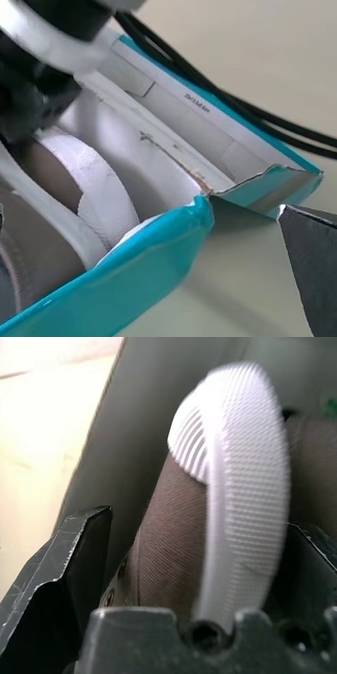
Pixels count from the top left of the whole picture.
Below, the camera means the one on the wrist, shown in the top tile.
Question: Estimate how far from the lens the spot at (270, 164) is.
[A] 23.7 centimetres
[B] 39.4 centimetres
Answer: A

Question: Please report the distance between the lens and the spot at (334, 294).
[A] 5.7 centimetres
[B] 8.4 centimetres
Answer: B

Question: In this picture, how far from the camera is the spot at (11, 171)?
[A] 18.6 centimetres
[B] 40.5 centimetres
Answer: A

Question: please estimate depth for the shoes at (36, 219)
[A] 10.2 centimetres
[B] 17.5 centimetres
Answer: B

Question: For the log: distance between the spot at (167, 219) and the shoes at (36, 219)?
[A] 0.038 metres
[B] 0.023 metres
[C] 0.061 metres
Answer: C

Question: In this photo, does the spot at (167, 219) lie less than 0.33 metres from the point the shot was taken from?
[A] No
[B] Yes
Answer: B

